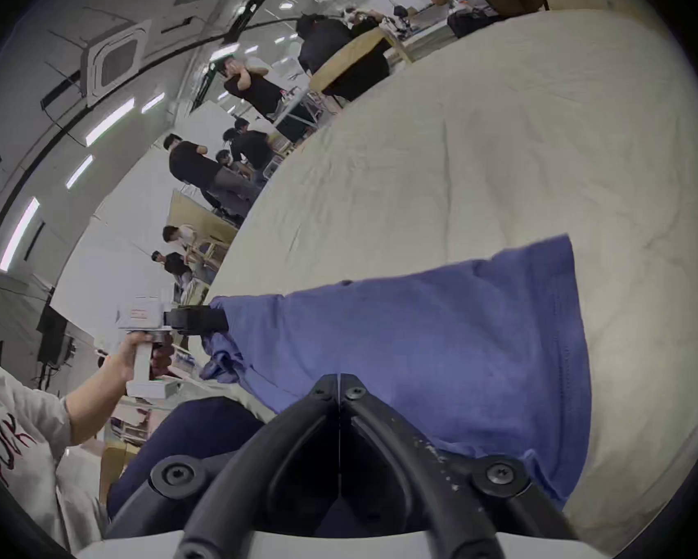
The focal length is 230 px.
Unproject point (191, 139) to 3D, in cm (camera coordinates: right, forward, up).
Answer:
(-392.2, 422.7, 351.5)

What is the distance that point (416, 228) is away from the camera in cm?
22.9

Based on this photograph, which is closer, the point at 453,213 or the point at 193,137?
the point at 453,213

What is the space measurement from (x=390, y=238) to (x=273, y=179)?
1.052 m

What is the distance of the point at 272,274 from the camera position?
0.445 metres

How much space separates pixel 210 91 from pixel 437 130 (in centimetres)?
860.8

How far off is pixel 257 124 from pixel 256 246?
10.236 ft

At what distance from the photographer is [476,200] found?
18.9cm

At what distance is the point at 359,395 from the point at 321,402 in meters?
0.015

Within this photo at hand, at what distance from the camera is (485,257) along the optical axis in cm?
16.2

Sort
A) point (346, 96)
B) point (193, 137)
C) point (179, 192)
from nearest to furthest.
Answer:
point (346, 96), point (179, 192), point (193, 137)

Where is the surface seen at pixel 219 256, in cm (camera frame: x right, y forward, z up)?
(-200.7, 323.0, 35.9)

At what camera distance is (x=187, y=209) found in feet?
9.440

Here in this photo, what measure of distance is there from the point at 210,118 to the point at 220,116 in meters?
0.341

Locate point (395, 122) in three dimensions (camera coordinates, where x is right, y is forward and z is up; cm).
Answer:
(9.8, 40.5, 32.5)

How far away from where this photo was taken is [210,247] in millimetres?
3037

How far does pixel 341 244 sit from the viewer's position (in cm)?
31.6

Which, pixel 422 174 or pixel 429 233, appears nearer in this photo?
pixel 429 233

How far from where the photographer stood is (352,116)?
2.257 feet

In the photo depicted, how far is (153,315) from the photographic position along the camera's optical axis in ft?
0.971

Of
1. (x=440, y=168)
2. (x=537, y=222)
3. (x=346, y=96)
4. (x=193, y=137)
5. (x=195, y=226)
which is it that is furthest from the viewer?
(x=193, y=137)

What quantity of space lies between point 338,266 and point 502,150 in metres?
0.240

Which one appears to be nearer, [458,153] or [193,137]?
[458,153]
